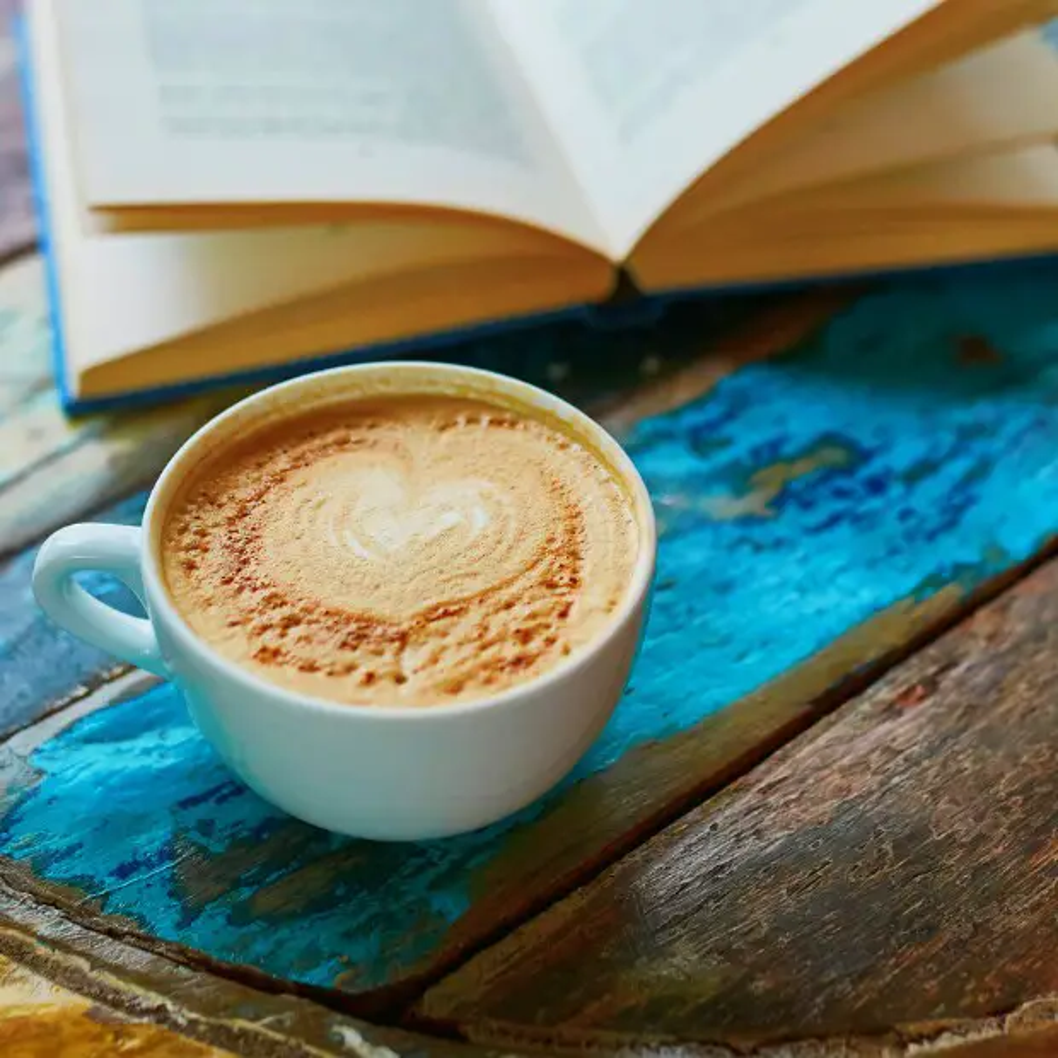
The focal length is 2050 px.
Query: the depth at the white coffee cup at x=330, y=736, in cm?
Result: 36.3cm
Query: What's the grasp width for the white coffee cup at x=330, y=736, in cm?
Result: 10.8cm
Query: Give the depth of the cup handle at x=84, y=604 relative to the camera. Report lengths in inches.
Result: 15.9in
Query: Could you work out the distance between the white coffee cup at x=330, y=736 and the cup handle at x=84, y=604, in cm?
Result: 6.9cm
